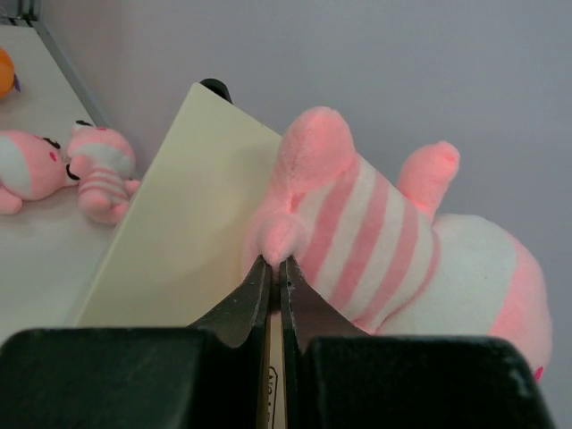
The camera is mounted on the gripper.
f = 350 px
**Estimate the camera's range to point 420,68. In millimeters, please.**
338 millimetres

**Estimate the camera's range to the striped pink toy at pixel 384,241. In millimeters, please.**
163 millimetres

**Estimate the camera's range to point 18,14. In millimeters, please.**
734 millimetres

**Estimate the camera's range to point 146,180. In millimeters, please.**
173 millimetres

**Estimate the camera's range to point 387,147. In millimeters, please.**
383 millimetres

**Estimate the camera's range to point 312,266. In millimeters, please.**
155 millimetres

